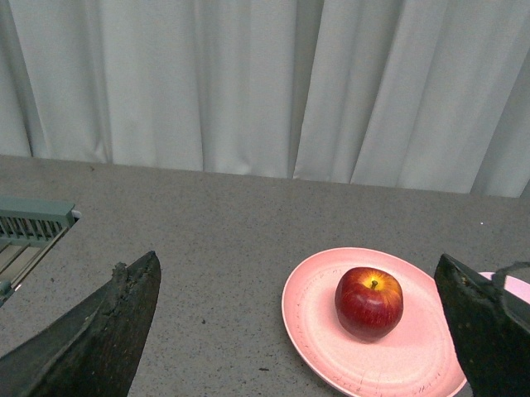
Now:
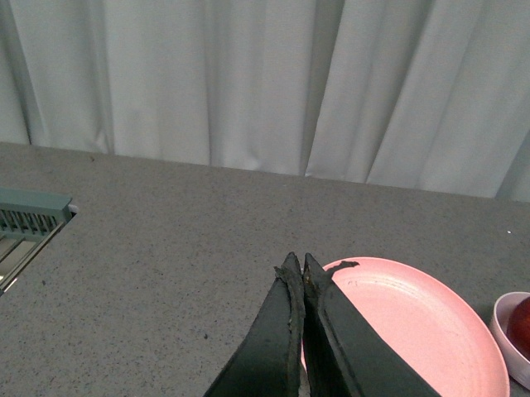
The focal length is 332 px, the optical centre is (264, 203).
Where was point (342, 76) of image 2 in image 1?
[322, 85]
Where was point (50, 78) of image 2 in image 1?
[51, 93]
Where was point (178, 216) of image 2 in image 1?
[175, 217]
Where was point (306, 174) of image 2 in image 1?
[294, 176]
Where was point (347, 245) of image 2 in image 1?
[332, 239]
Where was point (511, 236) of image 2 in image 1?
[483, 226]
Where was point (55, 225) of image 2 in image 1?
[58, 230]
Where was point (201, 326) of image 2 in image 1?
[199, 313]
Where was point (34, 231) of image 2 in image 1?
[39, 237]
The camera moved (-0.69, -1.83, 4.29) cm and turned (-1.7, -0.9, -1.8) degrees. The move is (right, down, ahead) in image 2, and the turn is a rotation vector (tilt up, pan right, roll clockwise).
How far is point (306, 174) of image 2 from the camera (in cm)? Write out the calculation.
Same point in image 1: (294, 176)
Lens distortion: small
Without the rotation = (294, 176) rotated by (1.7, 0.9, 1.8) degrees = (300, 167)
Shift in y = 167 − 174 = -7 px, too small to triangulate
Depth by eye ≈ 67.6 cm
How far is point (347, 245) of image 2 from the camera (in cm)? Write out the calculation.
Same point in image 1: (332, 239)
Lens distortion: small
Without the rotation = (332, 239) rotated by (1.7, 0.9, 1.8) degrees = (336, 231)
Shift in y = 231 − 245 = -14 px
Pixels from centre = 231 − 203 = 28 px
Depth = (focal length × move down − pixels from centre × move ahead) ÷ shift = (332 × (-1.83) − 28 × 4.29) ÷ (-14) = (-607.56 − 120.12) ÷ (-14) = -727.68 ÷ (-14) = 52.0 cm
